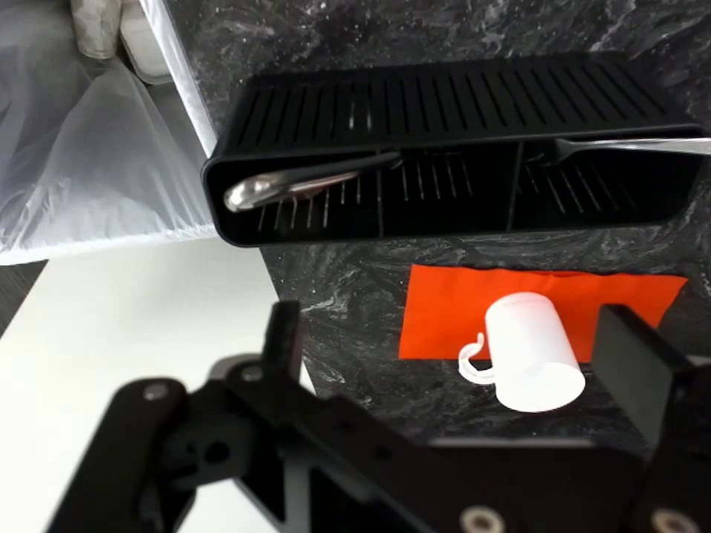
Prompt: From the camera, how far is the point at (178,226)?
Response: It's roughly 0.692m from the lens.

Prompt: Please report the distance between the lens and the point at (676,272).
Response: Depth: 0.484m.

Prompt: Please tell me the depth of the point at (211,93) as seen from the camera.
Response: Its depth is about 0.382m.

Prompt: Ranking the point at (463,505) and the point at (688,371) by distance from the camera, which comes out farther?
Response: That's the point at (688,371).

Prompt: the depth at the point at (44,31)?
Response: Approximately 0.834m.

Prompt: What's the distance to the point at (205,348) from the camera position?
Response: Around 0.848m.

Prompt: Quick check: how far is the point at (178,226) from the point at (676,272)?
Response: My estimate is 0.553m.

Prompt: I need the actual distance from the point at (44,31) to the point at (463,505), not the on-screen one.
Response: They're about 0.990m apart.

